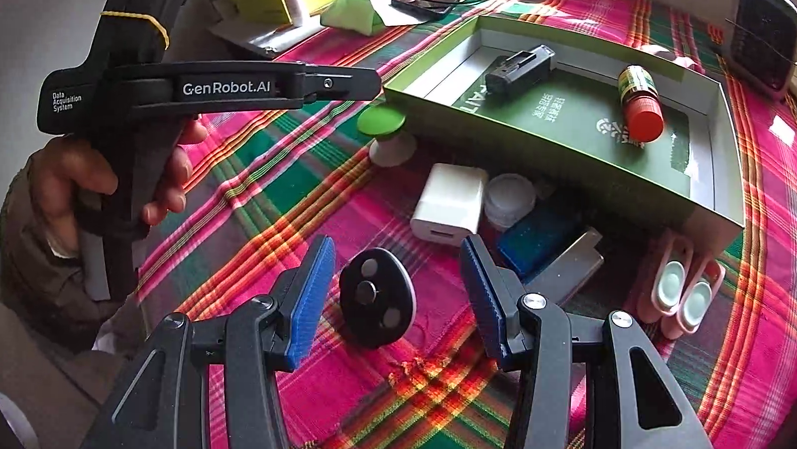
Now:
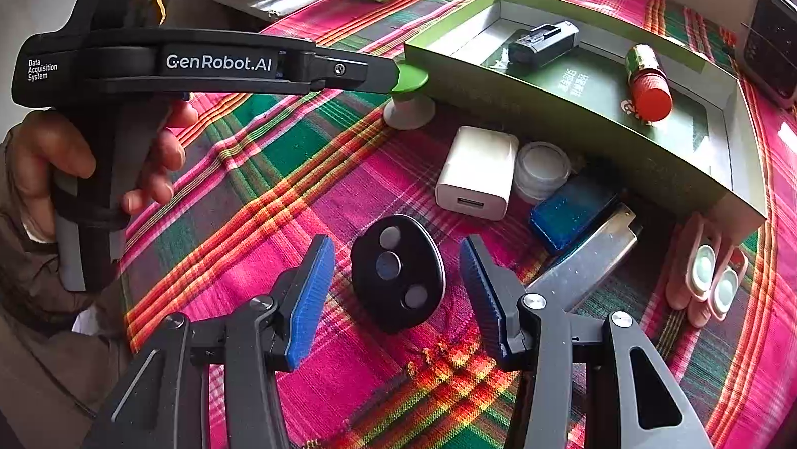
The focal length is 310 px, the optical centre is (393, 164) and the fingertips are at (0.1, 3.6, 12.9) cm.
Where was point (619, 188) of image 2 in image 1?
[589, 210]
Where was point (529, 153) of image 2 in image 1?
[495, 185]
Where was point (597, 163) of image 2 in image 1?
[565, 189]
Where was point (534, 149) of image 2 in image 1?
[500, 181]
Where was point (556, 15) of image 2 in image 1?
[534, 39]
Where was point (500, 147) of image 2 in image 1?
[471, 180]
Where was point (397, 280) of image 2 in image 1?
[374, 305]
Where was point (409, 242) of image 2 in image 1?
[385, 272]
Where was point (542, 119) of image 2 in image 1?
[512, 150]
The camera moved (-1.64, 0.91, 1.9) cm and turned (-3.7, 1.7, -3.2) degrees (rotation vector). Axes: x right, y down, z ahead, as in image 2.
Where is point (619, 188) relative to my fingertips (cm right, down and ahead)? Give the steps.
Same point in image 1: (589, 210)
Lens distortion: too large to triangulate
Depth by eye ≈ 12.2 cm
Right of the camera ≈ 11.1 cm
Down from the camera ≈ 1.2 cm
Offset = (right, down, depth) − fingertips = (11.1, 1.2, 12.2) − (0.1, 3.6, 12.9) = (11.0, -2.4, -0.7) cm
Is that point where the fingertips would close? no
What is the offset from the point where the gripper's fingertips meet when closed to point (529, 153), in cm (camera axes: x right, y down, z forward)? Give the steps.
Same point in image 1: (495, 185)
Lens distortion: too large to triangulate
Depth by eye ≈ 14.0 cm
Right of the camera ≈ 6.5 cm
Down from the camera ≈ -0.5 cm
Offset = (right, down, depth) − fingertips = (6.5, -0.5, 14.0) − (0.1, 3.6, 12.9) = (6.4, -4.1, 1.1) cm
Is that point where the fingertips would close? no
